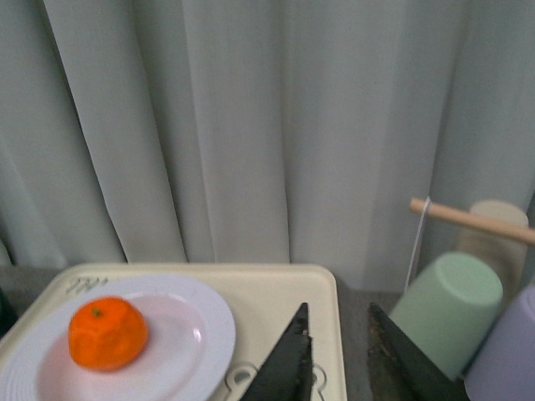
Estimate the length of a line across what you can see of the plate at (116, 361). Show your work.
Actual size ≈ 22.0 cm
Opposite edges: (8, 361), (229, 361)
Size in pixels = 229 - 8 = 221 px
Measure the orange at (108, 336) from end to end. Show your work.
Actual size ≈ 7.3 cm
Opposite edges: (108, 296), (108, 369)
Size in pixels = 369 - 296 = 73 px
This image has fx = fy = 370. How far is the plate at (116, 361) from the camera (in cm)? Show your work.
Distance = focal length * actual size / size in pixels = 370 * 22.0 / 221 = 36.8 cm
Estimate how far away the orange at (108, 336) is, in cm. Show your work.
Distance = focal length * actual size / size in pixels = 370 * 7.3 / 73 = 37.0 cm
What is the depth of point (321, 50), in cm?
36.1
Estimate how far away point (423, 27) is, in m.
0.330
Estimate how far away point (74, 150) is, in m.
0.427
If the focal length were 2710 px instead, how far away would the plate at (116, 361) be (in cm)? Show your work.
Distance = focal length * actual size / size in pixels = 2710 * 22.0 / 221 = 269.8 cm
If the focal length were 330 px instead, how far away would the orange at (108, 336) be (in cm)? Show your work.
Distance = focal length * actual size / size in pixels = 330 * 7.3 / 73 = 33.0 cm
